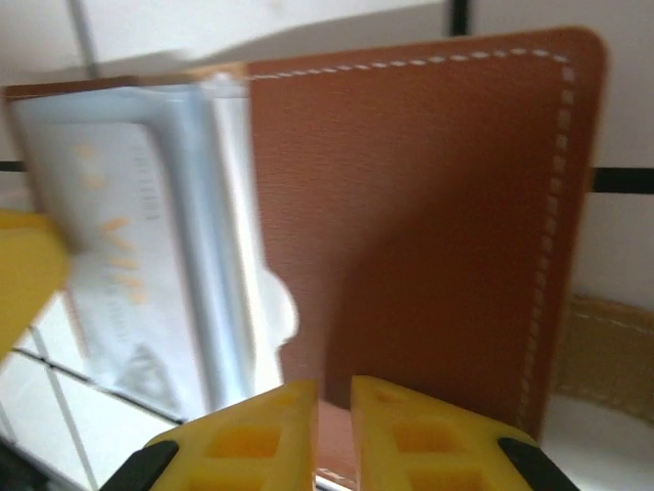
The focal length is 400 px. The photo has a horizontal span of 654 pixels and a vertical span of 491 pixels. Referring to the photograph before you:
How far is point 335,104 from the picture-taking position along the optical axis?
0.069m

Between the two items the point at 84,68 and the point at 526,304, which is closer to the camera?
the point at 526,304

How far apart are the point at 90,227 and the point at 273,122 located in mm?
72

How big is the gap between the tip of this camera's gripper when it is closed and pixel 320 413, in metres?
0.006

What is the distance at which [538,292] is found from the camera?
2.51 inches

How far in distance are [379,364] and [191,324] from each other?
2.25 inches

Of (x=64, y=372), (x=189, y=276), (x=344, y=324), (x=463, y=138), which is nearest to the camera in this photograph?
(x=463, y=138)

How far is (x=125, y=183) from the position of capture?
0.335 ft

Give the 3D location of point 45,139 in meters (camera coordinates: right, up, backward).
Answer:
(-0.079, 0.031, -0.112)

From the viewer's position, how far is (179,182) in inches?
3.68

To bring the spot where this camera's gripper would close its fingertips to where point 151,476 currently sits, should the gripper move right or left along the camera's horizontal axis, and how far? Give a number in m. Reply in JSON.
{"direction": "left", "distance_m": 0.026}

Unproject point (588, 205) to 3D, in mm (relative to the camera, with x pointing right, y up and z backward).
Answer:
(42, 7, -65)

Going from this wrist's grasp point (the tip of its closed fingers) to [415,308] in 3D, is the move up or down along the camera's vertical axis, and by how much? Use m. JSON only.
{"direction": "up", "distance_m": 0.024}

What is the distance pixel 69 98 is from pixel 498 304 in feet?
0.363

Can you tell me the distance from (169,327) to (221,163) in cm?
5.4

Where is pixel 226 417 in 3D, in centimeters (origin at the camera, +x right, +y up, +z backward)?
(-1.8, -3.0, -7.1)

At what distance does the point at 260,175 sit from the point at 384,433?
54mm

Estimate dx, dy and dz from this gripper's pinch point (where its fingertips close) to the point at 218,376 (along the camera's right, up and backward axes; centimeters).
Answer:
(-3.4, -0.3, -2.6)

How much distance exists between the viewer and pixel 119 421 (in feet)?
0.616

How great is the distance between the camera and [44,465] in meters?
0.275

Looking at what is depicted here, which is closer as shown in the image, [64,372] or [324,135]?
[324,135]

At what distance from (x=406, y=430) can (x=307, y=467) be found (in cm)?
1.8

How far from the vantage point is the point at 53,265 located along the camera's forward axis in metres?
0.109

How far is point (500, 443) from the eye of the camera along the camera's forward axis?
0.061 m

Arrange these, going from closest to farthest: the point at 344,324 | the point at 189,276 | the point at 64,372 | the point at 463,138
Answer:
the point at 463,138 < the point at 344,324 < the point at 189,276 < the point at 64,372

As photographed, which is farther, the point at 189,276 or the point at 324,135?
the point at 189,276

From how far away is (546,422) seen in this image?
8.2cm
